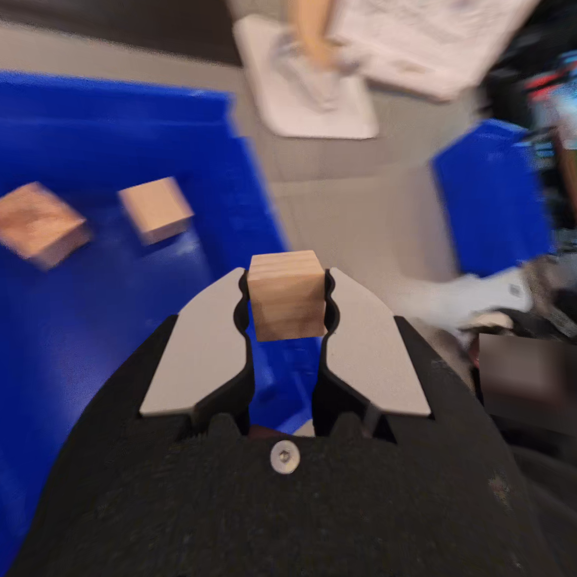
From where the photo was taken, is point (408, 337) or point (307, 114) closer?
point (408, 337)

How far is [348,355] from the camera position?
76 mm

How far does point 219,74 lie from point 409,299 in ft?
1.426

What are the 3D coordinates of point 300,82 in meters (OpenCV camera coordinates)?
(0.017, -0.305, 0.358)

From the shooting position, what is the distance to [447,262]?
508mm

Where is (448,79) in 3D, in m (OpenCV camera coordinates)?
(0.207, -0.270, 0.312)

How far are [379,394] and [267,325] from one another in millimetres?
74

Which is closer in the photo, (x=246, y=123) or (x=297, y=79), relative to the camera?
(x=246, y=123)

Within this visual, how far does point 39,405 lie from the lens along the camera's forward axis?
0.603ft

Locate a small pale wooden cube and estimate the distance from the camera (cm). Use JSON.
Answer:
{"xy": [286, 296], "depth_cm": 12.3}

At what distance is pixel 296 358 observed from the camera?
0.747ft

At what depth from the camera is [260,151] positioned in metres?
0.318

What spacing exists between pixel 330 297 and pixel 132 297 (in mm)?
203

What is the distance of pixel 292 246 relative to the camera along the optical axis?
12.69 inches

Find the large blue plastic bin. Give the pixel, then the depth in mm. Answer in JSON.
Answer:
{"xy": [109, 131], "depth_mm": 174}

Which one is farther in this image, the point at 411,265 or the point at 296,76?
the point at 411,265

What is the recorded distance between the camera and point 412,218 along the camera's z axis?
468 mm

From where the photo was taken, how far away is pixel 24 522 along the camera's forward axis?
0.141 m

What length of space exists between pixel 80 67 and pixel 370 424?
37.1cm
